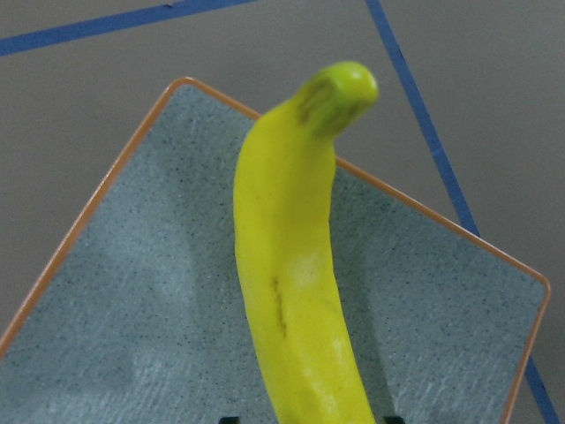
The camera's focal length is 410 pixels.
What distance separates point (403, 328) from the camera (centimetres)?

~21 cm

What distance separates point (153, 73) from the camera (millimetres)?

~243 mm

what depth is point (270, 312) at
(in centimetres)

~17 cm

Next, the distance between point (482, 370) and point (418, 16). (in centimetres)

~24 cm

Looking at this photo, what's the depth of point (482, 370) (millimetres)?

~201 mm

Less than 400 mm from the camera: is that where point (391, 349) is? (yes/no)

yes

